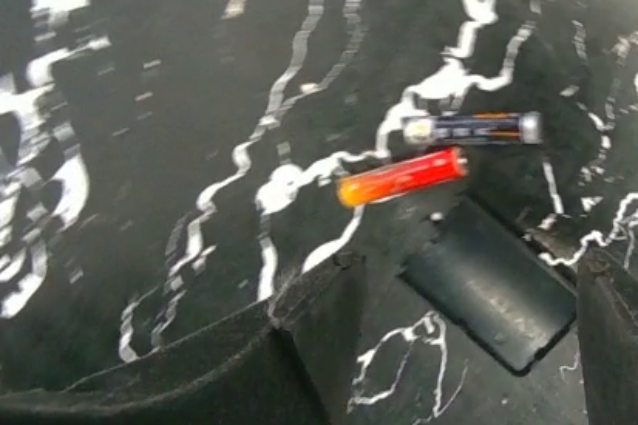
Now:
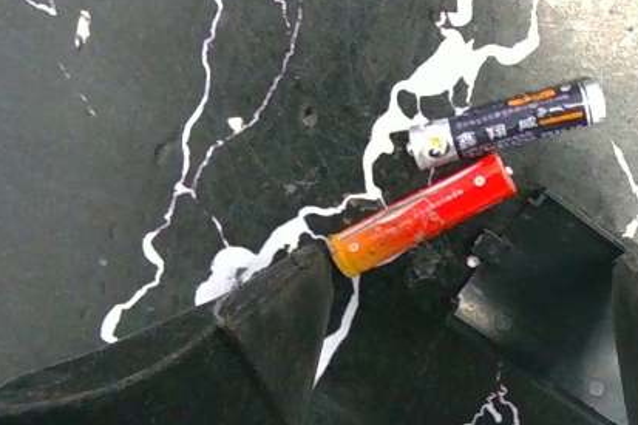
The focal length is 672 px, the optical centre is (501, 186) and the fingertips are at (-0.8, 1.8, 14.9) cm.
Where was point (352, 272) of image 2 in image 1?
[353, 201]
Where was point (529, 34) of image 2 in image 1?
[503, 73]
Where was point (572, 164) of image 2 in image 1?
[513, 168]
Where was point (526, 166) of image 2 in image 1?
[482, 161]
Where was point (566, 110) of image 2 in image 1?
[509, 129]
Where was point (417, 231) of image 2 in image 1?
[396, 186]
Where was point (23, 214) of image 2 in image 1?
[173, 113]
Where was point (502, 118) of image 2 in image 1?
[468, 124]
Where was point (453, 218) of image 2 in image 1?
[422, 183]
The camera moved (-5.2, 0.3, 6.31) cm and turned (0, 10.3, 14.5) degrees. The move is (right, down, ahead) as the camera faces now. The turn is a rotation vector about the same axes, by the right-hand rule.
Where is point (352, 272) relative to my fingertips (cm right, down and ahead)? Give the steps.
Same point in image 1: (353, 201)
Lens distortion: small
With the camera's turn undone = (353, 201) rotated by (0, -10.3, -14.5) degrees = (230, 256)
Disparity in x = 230 − 352 = -122 px
Pixels from centre = 230 − 501 = -271 px
Depth = (focal length × move right − pixels from centre × move ahead) / disparity = (672 × (-5.2) − (-271) × 6.31) / (-122) = (-3494.4 − (-1710.01)) / (-122) = -1784.39 / (-122) = 14.6 cm
Right of the camera = (x − centre x) × depth / focal length = (352 − 501) × 14.6 / 672 = -3.2 cm
Down from the camera = (y − centre y) × depth / focal length = (272 − 186) × 14.6 / 672 = 1.9 cm
From the fingertips = (right, down, depth) − fingertips = (-3.2, 1.9, 14.6) − (-0.8, 1.8, 14.9) = (-2.4, 0.1, -0.3) cm
Between the fingers? maybe
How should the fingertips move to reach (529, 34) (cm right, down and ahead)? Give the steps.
Same point in image 1: (503, 73)
Lens distortion: small
With the camera's turn undone = (503, 73) rotated by (0, -10.3, -14.5) degrees = (353, 89)
Disparity in x = 353 − 529 = -176 px
Pixels from centre = 353 − 501 = -148 px
Depth = (focal length × move right − pixels from centre × move ahead) / disparity = (672 × (-5.2) − (-148) × 6.31) / (-176) = (-3494.4 − (-933.88)) / (-176) = -2560.52 / (-176) = 14.5 cm
Right of the camera = (x − centre x) × depth / focal length = (529 − 501) × 14.5 / 672 = 0.6 cm
Down from the camera = (y − centre y) × depth / focal length = (34 − 186) × 14.5 / 672 = -3.3 cm
From the fingertips = (right, down, depth) − fingertips = (0.6, -3.3, 14.5) − (-0.8, 1.8, 14.9) = (1.4, -5.1, -0.4) cm
Between the fingers? no
